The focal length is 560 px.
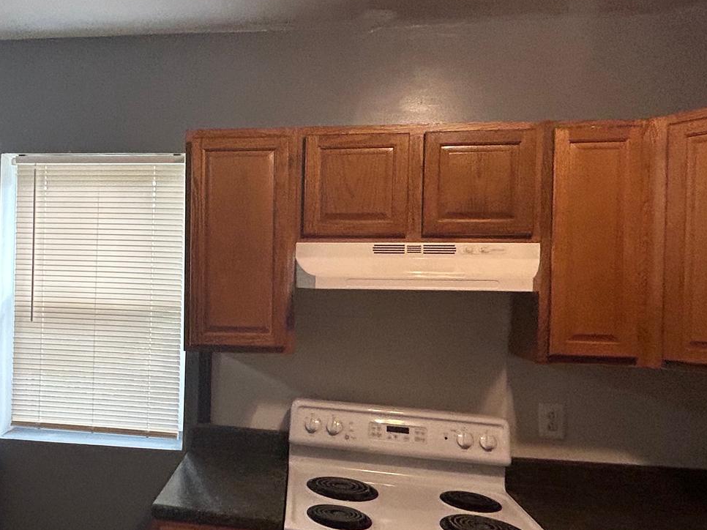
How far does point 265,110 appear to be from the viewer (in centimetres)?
215

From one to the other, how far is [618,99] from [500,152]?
58 centimetres

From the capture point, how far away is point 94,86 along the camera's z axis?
2.07 meters

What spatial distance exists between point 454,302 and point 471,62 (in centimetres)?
86

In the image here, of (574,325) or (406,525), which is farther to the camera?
(574,325)

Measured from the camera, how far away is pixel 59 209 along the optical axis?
210 centimetres

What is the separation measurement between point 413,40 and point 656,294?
3.78ft

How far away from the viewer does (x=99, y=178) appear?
6.98 ft

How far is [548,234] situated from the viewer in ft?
6.38

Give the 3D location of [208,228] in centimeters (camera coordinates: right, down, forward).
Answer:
(-50, -12, 182)

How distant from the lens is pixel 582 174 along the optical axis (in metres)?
1.95

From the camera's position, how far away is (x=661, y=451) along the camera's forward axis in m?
2.24

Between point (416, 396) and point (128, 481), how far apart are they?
1156 millimetres

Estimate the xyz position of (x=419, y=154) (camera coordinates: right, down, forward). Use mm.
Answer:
(164, -344, 1919)

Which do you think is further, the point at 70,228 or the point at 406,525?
the point at 70,228

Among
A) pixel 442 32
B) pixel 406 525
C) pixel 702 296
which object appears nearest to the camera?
pixel 406 525

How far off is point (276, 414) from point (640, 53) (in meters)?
1.78

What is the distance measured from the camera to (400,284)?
176 centimetres

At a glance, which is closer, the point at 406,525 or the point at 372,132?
the point at 406,525

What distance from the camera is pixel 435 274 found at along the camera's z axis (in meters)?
1.81

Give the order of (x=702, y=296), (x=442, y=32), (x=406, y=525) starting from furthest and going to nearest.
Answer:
(x=442, y=32), (x=702, y=296), (x=406, y=525)

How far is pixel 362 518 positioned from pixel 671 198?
128 centimetres

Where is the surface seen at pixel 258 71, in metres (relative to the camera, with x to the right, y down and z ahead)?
(-0.39, -0.73, 2.15)
